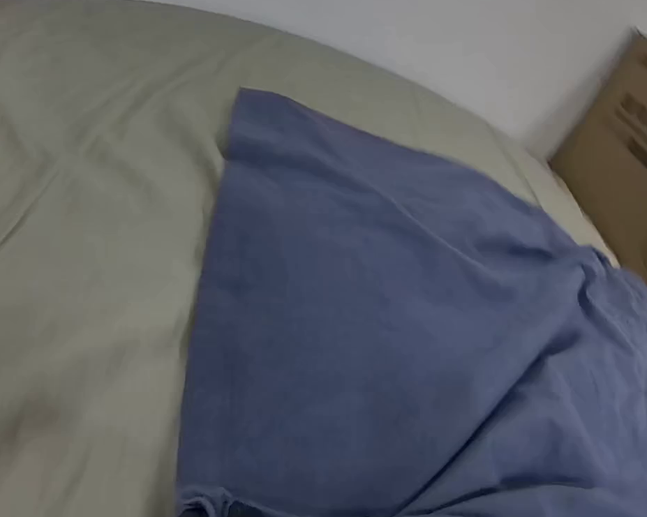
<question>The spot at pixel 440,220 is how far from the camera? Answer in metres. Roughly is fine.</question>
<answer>0.35 m.</answer>
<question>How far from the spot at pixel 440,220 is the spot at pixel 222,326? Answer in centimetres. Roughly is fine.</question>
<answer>23 cm.</answer>
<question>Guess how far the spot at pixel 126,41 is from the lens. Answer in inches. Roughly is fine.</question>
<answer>17 in.</answer>
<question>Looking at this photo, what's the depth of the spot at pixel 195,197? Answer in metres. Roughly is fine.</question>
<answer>0.23 m.</answer>
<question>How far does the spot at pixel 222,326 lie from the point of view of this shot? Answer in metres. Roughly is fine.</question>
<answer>0.18 m.</answer>
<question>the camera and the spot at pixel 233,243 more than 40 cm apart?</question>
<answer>No.</answer>
